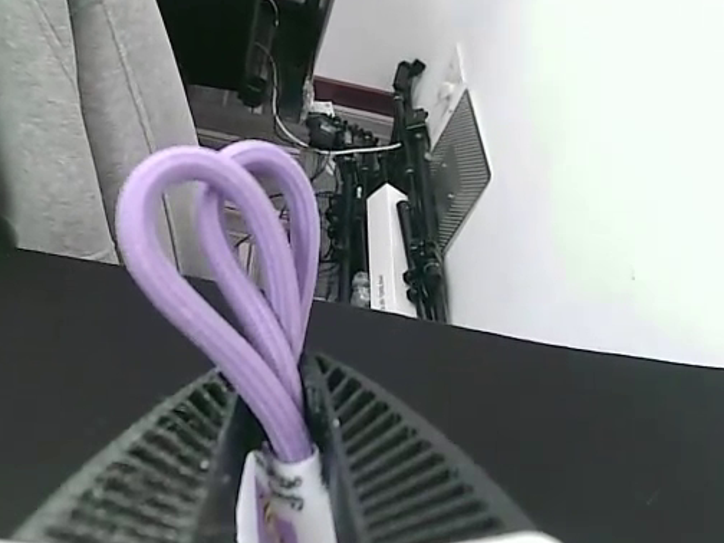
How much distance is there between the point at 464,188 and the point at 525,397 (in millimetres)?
872

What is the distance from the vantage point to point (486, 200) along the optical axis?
3.934 ft

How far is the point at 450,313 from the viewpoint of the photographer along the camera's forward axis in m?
1.276

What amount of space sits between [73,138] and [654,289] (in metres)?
0.620

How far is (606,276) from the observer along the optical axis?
83.5 centimetres

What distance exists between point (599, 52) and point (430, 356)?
0.653 meters

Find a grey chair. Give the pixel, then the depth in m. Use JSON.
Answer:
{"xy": [6, 71], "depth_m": 0.426}

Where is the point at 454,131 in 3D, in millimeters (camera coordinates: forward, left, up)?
(1380, -196, 297)

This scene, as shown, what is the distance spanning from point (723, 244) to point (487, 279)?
503 mm

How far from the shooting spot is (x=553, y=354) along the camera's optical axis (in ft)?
1.626

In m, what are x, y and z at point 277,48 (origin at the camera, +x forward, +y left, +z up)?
(1.894, 0.248, 0.661)

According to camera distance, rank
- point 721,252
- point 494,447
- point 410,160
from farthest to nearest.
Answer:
1. point 410,160
2. point 721,252
3. point 494,447

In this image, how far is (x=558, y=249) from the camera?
950 millimetres

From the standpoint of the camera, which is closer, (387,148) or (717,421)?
(717,421)

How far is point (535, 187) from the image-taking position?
1040 millimetres

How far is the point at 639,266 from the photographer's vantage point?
778 mm

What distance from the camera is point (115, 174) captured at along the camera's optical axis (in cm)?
52.0

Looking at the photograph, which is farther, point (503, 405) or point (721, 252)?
point (721, 252)
